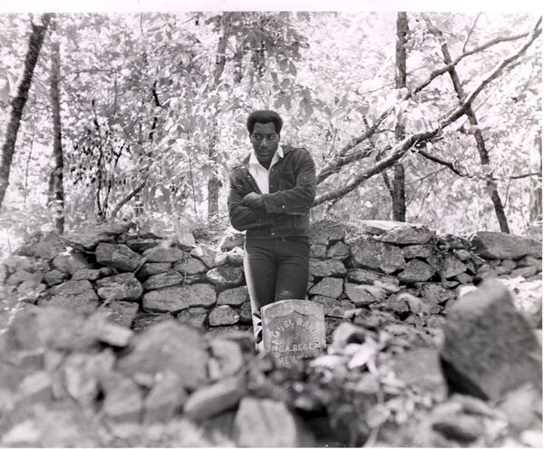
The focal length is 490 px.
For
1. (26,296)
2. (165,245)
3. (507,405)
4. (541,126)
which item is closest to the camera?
(507,405)

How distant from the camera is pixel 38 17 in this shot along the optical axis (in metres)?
3.61

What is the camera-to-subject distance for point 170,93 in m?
4.94

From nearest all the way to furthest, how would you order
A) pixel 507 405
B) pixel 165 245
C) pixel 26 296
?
pixel 507 405
pixel 26 296
pixel 165 245

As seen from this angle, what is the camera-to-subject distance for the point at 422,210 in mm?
6184

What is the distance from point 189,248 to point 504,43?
339 centimetres

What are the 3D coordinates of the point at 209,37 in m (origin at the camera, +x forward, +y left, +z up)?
(4.75, 0.60, 1.80)

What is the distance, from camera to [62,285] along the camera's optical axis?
175 inches

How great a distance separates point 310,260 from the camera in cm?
488

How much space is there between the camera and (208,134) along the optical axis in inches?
182

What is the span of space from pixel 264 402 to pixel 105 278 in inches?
121

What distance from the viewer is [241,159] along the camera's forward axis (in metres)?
4.38

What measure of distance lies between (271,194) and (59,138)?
8.05 feet

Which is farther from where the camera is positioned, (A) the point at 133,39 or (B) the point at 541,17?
(A) the point at 133,39

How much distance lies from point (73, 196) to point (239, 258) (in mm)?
1802

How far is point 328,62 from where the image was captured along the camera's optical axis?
459 cm

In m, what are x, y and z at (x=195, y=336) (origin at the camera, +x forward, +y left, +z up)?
(2.01, 0.31, -0.45)

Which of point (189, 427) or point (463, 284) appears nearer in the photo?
point (189, 427)

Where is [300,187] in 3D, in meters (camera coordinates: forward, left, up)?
(3.80, -0.22, 0.29)

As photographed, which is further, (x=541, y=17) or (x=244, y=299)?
(x=244, y=299)

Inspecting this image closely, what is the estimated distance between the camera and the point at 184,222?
4.23 meters

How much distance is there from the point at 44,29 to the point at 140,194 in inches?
69.0

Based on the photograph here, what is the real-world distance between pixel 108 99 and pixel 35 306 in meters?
2.06
